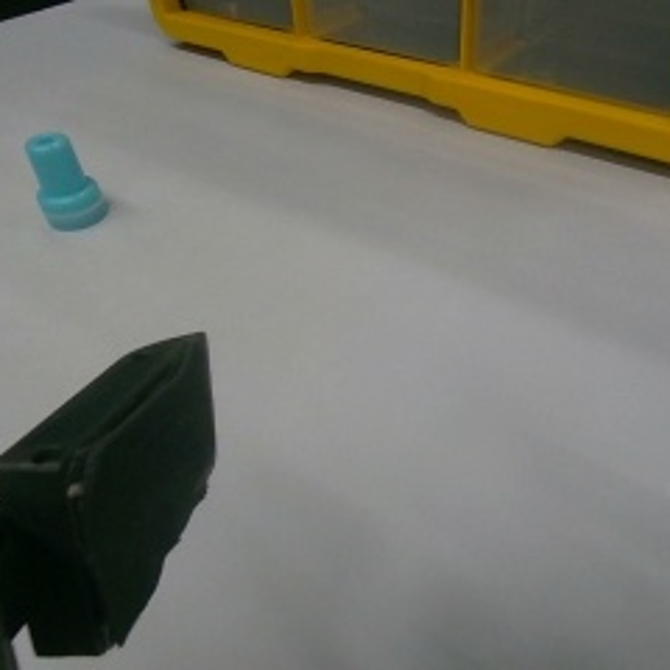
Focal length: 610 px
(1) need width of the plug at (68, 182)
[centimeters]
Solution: 2.3 cm
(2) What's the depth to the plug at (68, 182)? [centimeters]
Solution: 26.1 cm
